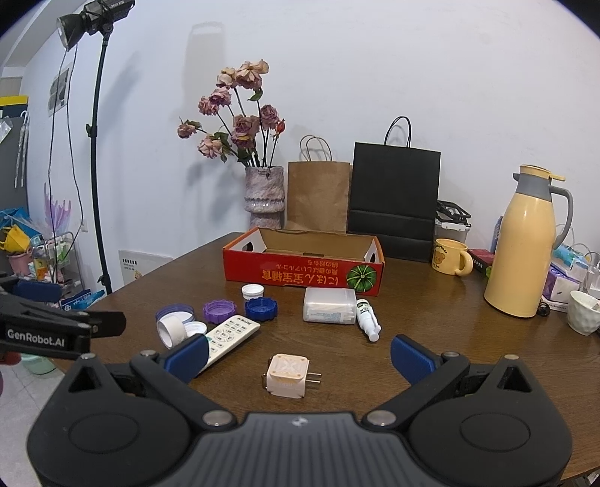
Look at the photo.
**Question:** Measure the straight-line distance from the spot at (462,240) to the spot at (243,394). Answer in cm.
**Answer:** 71.7 cm.

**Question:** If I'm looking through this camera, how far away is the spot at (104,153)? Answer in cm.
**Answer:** 109.9 cm.

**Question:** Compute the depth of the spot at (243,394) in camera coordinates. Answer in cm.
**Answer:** 28.8 cm.

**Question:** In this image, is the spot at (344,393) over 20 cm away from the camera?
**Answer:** Yes.

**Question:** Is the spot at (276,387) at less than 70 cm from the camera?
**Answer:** Yes.

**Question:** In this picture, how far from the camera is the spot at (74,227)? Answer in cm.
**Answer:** 135.2 cm.

